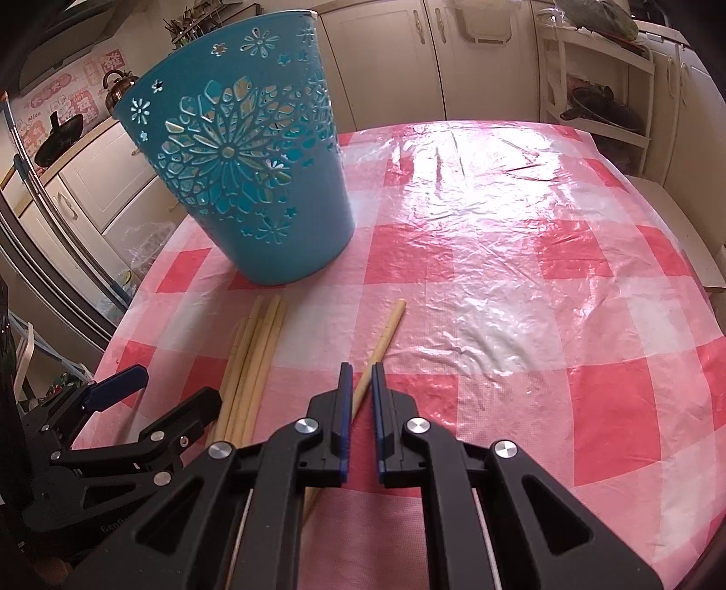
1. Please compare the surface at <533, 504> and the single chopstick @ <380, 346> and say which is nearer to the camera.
The surface at <533, 504>.
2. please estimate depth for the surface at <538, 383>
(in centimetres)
About 10.5 cm.
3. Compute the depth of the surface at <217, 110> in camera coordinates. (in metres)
The depth is 0.086 m.
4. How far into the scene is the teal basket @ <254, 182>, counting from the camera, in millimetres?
About 122 mm from the camera.
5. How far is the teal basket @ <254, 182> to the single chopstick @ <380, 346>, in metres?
I'd say 0.104 m.
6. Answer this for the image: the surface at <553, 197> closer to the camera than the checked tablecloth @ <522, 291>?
No
